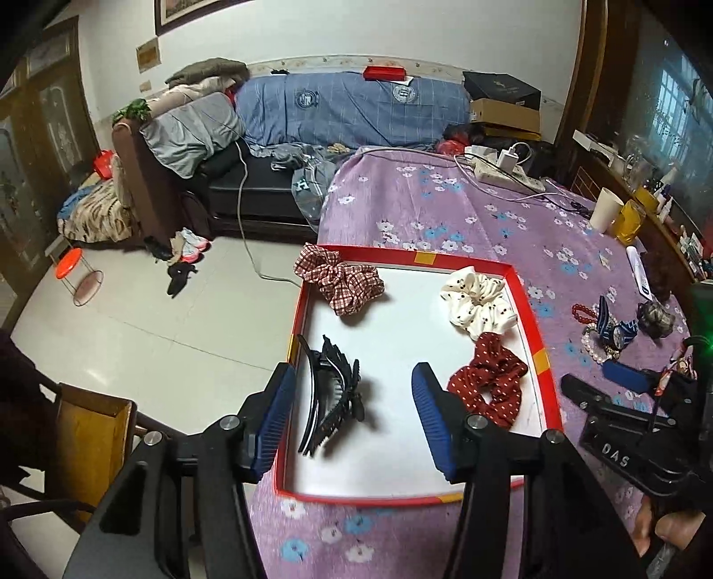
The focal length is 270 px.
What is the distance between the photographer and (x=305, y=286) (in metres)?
0.280

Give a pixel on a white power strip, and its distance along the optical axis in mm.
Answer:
(508, 174), 504 mm

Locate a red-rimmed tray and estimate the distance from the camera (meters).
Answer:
(542, 356), 0.245 meters

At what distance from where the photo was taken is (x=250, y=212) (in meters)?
1.285

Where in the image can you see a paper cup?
(606, 209)

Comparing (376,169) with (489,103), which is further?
(489,103)

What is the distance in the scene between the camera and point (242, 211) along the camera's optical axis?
4.207ft

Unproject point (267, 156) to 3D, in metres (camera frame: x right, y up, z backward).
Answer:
(-0.503, 0.820, -1.371)

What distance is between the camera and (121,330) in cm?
109.7

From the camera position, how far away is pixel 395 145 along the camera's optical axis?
4.492ft

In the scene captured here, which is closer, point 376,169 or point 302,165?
point 376,169

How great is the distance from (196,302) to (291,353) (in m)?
1.251

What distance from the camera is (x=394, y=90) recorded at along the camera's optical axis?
1.201 metres

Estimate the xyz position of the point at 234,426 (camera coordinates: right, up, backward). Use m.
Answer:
(-0.038, -0.040, -0.073)

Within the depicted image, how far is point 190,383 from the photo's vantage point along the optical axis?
3.196 ft

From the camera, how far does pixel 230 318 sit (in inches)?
46.55

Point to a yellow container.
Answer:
(628, 221)

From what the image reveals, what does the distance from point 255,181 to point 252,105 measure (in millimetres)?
671

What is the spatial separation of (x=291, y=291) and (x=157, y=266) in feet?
3.109

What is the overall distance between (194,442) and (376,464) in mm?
171
